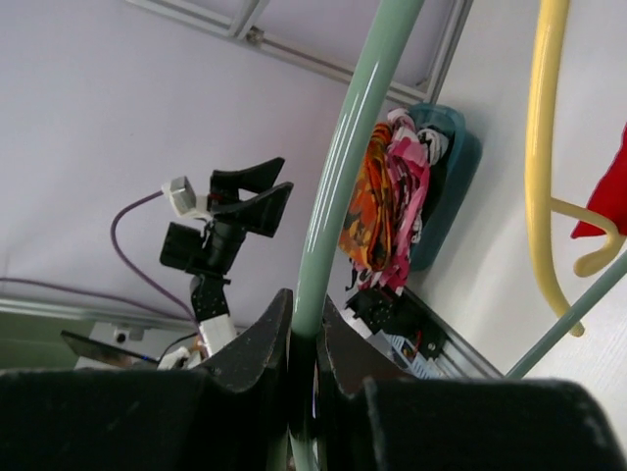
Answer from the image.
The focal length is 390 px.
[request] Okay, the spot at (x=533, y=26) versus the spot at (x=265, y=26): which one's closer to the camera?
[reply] the spot at (x=533, y=26)
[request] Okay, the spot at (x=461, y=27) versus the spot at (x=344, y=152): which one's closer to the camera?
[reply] the spot at (x=344, y=152)
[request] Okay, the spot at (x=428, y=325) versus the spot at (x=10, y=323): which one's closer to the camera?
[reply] the spot at (x=428, y=325)
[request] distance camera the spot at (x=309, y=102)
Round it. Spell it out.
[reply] eighty-nine centimetres
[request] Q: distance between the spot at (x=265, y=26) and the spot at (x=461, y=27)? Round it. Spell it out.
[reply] forty-five centimetres
